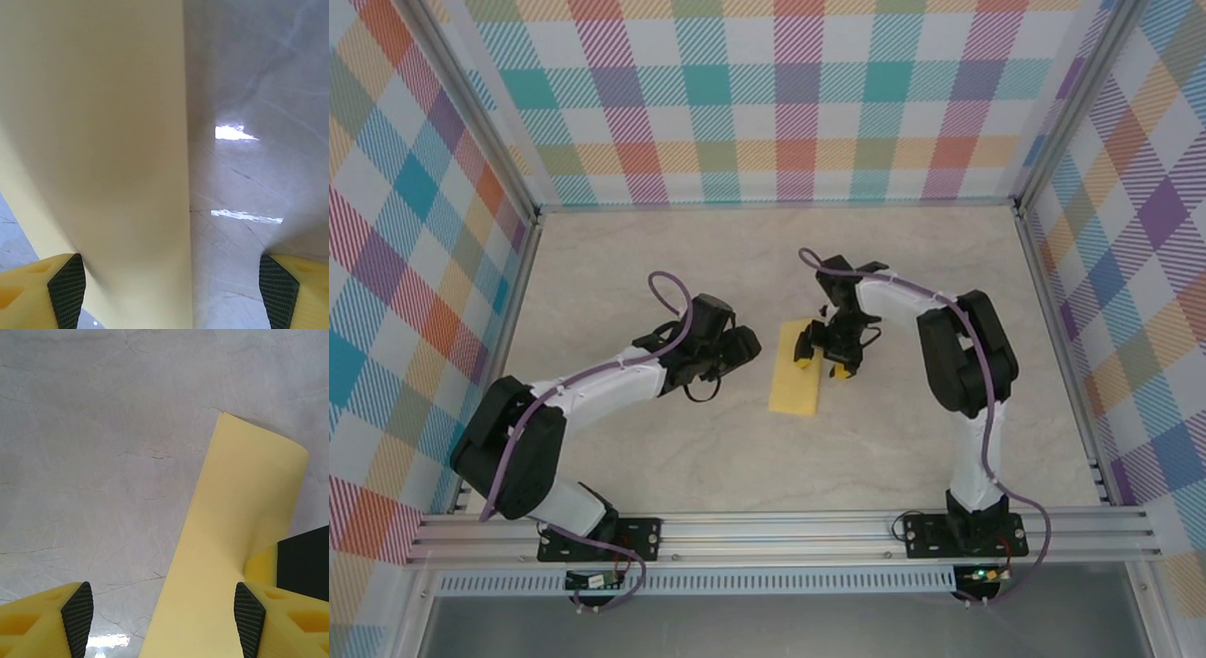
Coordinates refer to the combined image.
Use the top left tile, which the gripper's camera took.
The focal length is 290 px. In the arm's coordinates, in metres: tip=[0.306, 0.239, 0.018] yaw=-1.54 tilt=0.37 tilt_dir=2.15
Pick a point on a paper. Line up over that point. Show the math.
Paper: at (85, 129)
Spot straight below the gripper: (181, 244)
Offset right in the picture ≈ -0.028 m
Offset up in the picture ≈ 0.043 m
Picture right, in the arm's axes = (cos(yaw), sin(yaw)) = (cos(-1.54), sin(-1.54)) = (0.031, -1.000)
Picture up, in the arm's axes = (-sin(yaw), cos(yaw)) = (1.000, 0.031)
Move = offset right · picture right + offset up · picture up = -0.028 · (0.031, -1.000) + 0.043 · (1.000, 0.031) = (0.042, 0.029) m
New position = tip + move = (0.306, 0.239) + (0.042, 0.029) = (0.348, 0.268) m
Length of the move = √(0.042² + 0.029²) = 0.051 m
Lined up to begin with (within 0.02 m)? 0.051 ≥ 0.02, so no
